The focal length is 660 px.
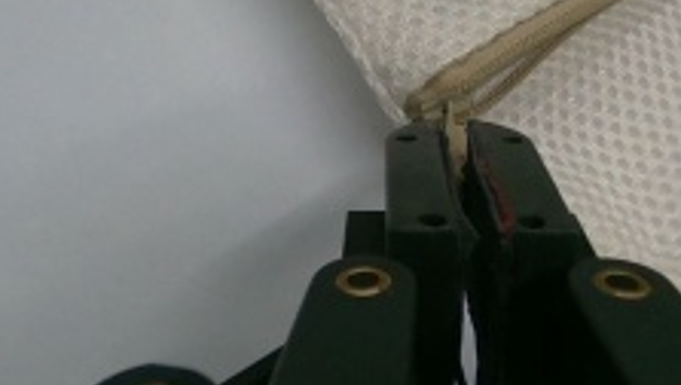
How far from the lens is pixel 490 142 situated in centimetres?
9.9

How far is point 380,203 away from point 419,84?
0.095 ft

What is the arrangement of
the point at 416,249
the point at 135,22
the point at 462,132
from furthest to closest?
the point at 135,22 → the point at 462,132 → the point at 416,249

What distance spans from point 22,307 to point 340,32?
3.06 inches

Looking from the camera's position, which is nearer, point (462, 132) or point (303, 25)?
point (462, 132)

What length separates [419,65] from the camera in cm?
12.4

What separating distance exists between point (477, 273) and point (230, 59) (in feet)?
0.286

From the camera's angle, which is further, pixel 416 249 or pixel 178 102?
pixel 178 102

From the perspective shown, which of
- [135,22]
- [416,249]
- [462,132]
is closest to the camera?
[416,249]

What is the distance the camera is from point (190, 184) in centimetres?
13.6

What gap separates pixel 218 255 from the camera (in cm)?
13.0

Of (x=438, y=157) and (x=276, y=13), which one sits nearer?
(x=438, y=157)

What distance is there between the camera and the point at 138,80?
144mm

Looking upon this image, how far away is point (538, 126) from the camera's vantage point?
0.129m

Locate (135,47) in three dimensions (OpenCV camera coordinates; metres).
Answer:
(-0.045, -0.032, 0.148)

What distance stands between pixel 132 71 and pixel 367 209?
59 millimetres

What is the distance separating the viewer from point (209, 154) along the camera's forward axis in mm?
139

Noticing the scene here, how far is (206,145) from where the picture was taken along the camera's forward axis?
140 mm

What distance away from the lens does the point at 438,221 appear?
0.267 feet

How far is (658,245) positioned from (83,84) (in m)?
0.122

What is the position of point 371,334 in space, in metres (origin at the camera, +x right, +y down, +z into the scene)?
(0.003, 0.014, 0.065)

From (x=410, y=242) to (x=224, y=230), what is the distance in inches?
2.46

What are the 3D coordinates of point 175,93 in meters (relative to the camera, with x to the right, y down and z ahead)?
(-0.035, -0.022, 0.144)
